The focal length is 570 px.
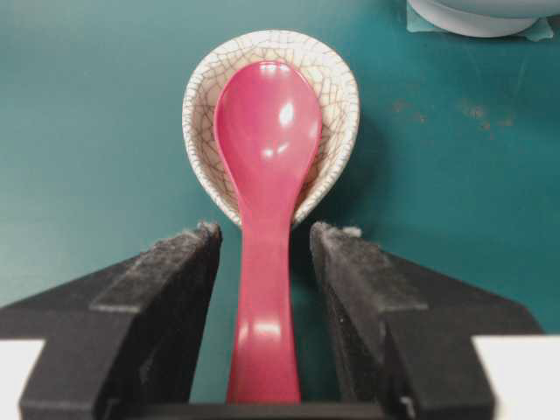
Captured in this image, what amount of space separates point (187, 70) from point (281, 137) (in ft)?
0.253

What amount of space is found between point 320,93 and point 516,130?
84mm

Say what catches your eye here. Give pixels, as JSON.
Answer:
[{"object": "spoon", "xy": [264, 175]}]

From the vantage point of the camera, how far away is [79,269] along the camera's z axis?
19.8cm

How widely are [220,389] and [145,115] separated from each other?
120 mm

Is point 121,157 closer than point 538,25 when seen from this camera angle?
Yes

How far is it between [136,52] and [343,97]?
0.108m

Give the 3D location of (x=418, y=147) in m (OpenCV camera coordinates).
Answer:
(0.056, -0.028, 0.226)

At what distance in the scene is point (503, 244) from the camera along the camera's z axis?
0.659ft

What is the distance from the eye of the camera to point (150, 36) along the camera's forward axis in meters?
0.264

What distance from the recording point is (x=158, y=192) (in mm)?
215

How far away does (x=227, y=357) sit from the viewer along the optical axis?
181 millimetres

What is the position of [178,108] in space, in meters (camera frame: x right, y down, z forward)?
(-0.041, -0.046, 0.239)

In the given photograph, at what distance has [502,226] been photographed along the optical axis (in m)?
0.205

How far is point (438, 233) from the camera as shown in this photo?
0.204m

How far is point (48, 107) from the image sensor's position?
0.240m

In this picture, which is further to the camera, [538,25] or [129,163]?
[538,25]

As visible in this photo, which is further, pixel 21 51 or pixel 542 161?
pixel 21 51
